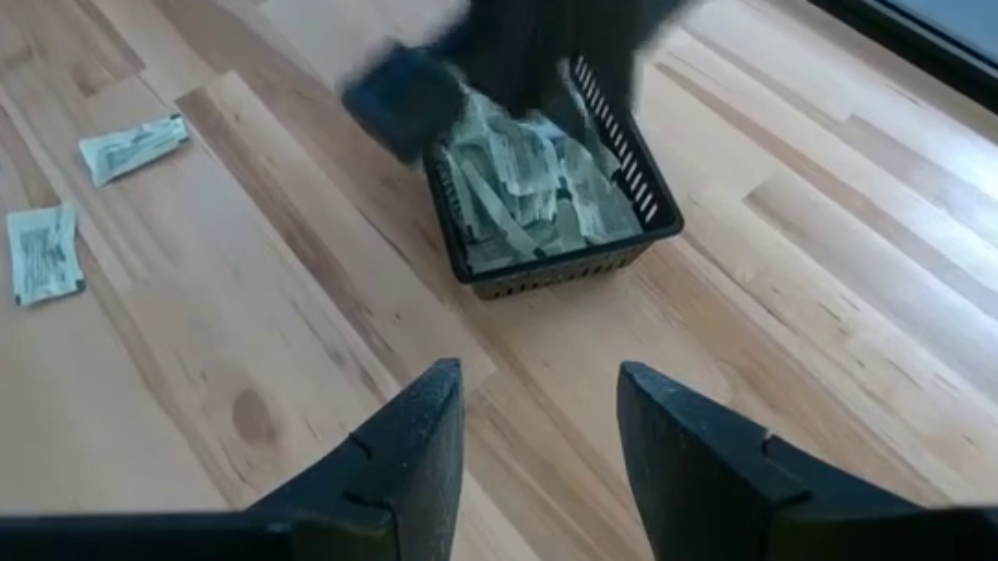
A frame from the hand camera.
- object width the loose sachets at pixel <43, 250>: 3.5 cm
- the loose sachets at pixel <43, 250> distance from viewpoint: 33.6 cm
